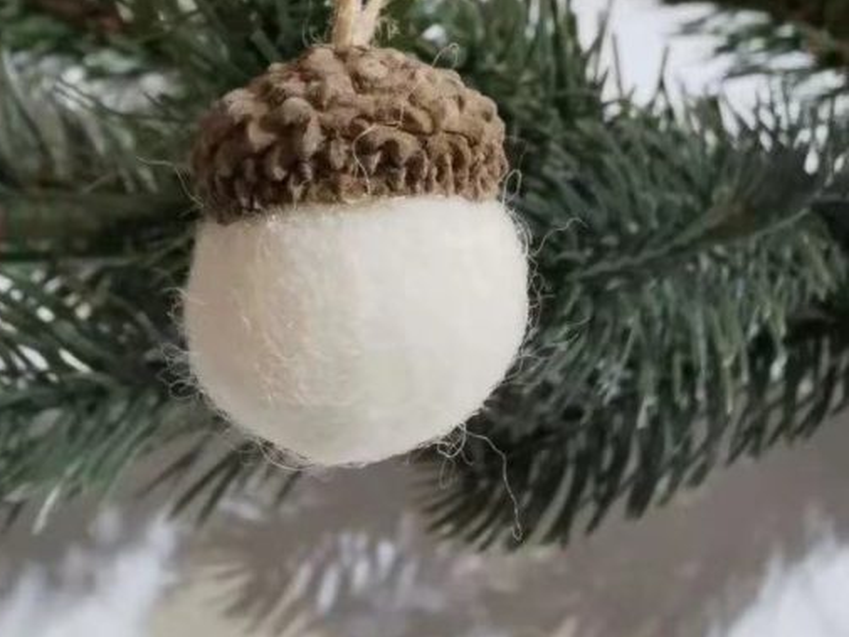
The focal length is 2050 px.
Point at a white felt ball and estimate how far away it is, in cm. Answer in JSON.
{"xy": [357, 321], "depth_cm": 17.2}
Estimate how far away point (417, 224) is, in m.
0.17
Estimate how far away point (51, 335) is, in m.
0.23
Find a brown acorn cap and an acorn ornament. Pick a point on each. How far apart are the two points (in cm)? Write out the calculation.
Brown acorn cap: at (348, 133), depth ≈ 17.5 cm
Acorn ornament: at (350, 187), depth ≈ 17.5 cm
Difference in the image plane ≈ 0.5 cm
Depth difference = 17.5 − 17.5 = 0.0 cm
Distance = √(difference in the image plane² + depth difference²) = √(0.5² + 0.0²) = 0.5 cm
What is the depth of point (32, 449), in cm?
23.1
